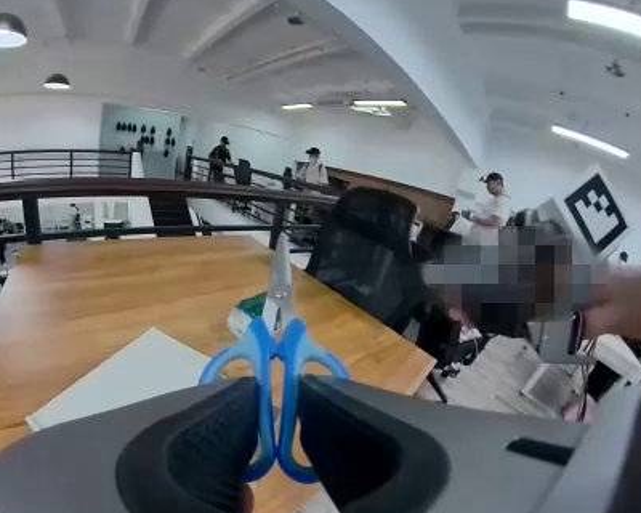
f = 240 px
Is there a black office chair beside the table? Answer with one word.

Yes

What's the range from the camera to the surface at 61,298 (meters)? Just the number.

0.38

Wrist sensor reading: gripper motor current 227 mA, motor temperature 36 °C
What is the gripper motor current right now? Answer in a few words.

227 mA

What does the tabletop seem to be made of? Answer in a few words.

Light brown wood

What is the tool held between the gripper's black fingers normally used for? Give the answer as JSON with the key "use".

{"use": "cutting things such as paper"}

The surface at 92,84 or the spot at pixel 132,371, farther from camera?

surface at 92,84

